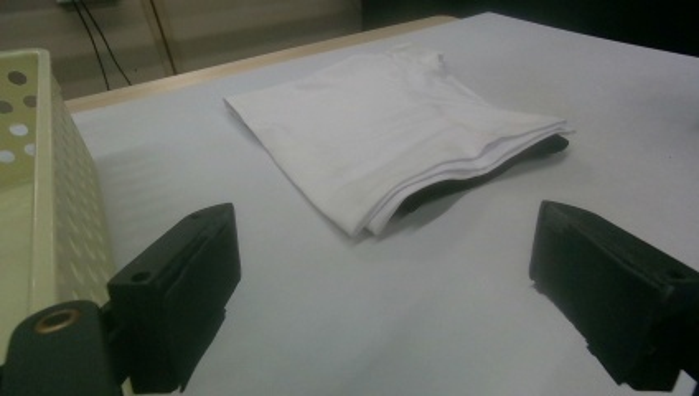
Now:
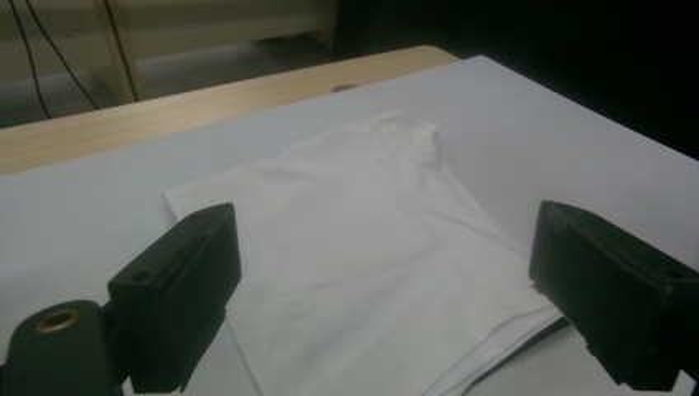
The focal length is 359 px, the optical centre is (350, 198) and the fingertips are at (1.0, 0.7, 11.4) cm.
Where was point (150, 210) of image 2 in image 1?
[215, 114]
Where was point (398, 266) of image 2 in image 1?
[406, 127]
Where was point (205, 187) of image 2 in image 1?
[257, 96]
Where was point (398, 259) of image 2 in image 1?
[406, 123]
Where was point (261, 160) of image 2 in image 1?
[297, 81]
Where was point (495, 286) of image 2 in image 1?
[488, 131]
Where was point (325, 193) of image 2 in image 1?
[348, 94]
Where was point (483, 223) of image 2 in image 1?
[479, 102]
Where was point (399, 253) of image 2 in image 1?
[407, 120]
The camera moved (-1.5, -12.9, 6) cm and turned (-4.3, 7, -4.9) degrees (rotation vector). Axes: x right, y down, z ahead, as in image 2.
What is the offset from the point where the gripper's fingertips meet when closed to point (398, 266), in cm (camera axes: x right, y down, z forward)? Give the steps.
Same point in image 1: (406, 127)
Lens distortion: small
Corrected for the turn = (406, 127) rotated by (4.3, -7, 4.9) degrees = (369, 103)
Shift in y = 103 - 266 = -163 px
Pixels from centre = 103 - 198 = -95 px
Depth = (focal length × move down - pixels from centre × move ahead) / shift = (359 × (-12.9) - (-95) × 6) / (-163) = (-4631.1 - (-570)) / (-163) = -4061.1 / (-163) = 24.9 cm
Right of the camera = (x - centre x) × depth / focal length = (398 - 350) × 24.9 / 359 = 3.3 cm
Down from the camera = (y - centre y) × depth / focal length = (266 - 198) × 24.9 / 359 = 4.7 cm
Offset = (right, down, depth) - fingertips = (3.3, 4.7, 24.9) - (1.0, 0.7, 11.4) = (2.3, 4.0, 13.5) cm
If I closed now, would that point be between the fingertips? no
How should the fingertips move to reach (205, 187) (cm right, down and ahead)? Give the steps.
Same point in image 1: (257, 96)
Lens distortion: small
Corrected for the turn = (257, 96) rotated by (4.3, -7, 4.9) degrees = (216, 51)
Shift in y = 51 - 187 = -136 px
Pixels from centre = 51 - 198 = -147 px
Depth = (focal length × move down - pixels from centre × move ahead) / shift = (359 × (-12.9) - (-147) × 6) / (-136) = (-4631.1 - (-882)) / (-136) = -3749.1 / (-136) = 27.6 cm
Right of the camera = (x - centre x) × depth / focal length = (205 - 350) × 27.6 / 359 = -11.1 cm
Down from the camera = (y - centre y) × depth / focal length = (187 - 198) × 27.6 / 359 = -0.8 cm
Offset = (right, down, depth) - fingertips = (-11.1, -0.8, 27.6) - (1.0, 0.7, 11.4) = (-12.1, -1.5, 16.2) cm
If I closed now, would that point be between the fingertips? no
